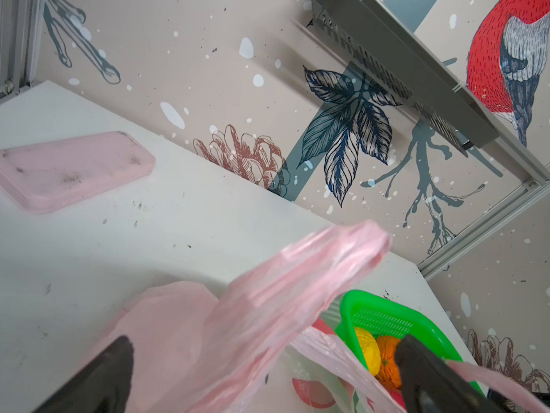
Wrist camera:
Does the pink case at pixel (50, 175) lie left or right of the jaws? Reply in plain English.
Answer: Relative to the end effector, the pink case at pixel (50, 175) falls on the left.
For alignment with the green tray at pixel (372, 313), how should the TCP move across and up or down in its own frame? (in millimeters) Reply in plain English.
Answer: The sideways and vertical offset from the gripper's axis to the green tray at pixel (372, 313) is 182 mm to the right and 261 mm down.
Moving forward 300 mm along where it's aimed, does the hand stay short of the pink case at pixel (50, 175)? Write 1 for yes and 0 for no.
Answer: 0
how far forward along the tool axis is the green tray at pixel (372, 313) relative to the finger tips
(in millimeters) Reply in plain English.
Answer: For the fingertips to be even with the green tray at pixel (372, 313), the arm must advance 240 mm.
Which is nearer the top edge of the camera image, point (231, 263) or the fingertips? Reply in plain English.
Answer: Point (231, 263) is nearer the top of the camera image than the fingertips.
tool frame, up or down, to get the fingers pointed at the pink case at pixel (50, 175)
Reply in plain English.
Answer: For pointing at the pink case at pixel (50, 175), the required vertical shift in gripper coordinates is down.
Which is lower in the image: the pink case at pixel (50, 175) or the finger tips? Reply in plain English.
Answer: The finger tips are lower in the image.
